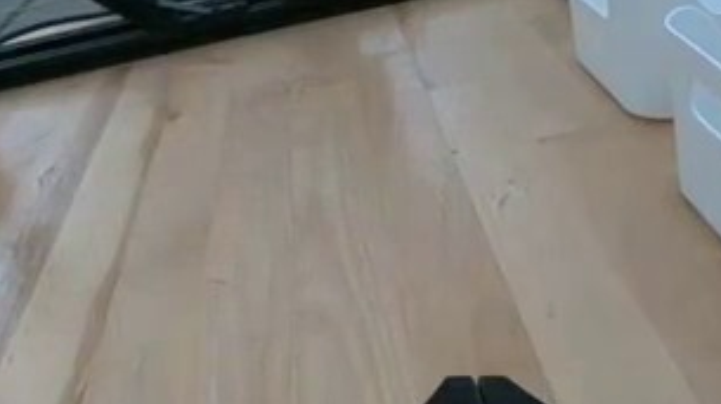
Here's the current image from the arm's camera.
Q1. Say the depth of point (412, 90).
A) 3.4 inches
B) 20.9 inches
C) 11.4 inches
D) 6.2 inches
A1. B) 20.9 inches

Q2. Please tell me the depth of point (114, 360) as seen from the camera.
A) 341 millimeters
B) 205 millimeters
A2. A) 341 millimeters

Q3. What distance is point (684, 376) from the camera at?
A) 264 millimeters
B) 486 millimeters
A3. A) 264 millimeters

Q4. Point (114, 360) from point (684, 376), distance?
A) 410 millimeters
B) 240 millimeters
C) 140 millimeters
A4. B) 240 millimeters

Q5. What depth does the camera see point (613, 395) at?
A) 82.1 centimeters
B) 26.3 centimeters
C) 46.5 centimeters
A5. B) 26.3 centimeters

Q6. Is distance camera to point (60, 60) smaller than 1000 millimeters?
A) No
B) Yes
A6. B) Yes

